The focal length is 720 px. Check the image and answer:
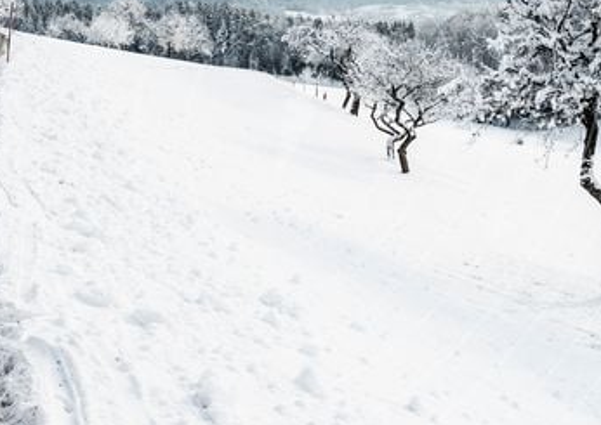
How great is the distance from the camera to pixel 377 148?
51.0 meters

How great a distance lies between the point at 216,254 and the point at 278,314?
2945mm

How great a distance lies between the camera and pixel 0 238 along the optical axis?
11.5 m

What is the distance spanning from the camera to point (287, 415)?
792 cm

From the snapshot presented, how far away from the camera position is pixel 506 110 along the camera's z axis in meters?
22.0

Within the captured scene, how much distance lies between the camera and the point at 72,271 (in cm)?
1080

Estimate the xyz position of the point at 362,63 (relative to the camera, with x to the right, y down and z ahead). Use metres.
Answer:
(5.54, -13.49, 64.34)

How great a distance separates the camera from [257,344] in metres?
9.75

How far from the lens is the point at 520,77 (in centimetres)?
2151

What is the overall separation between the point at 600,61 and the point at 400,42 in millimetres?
53136

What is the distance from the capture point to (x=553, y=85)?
21022mm

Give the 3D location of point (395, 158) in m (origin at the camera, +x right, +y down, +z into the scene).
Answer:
(6.11, -3.54, 46.61)

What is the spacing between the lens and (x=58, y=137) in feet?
69.5

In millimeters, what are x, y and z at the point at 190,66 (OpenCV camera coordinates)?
(-11197, -14912, 72720)

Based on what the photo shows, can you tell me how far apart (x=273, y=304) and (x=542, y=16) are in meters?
14.3

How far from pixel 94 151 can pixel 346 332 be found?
37.8ft
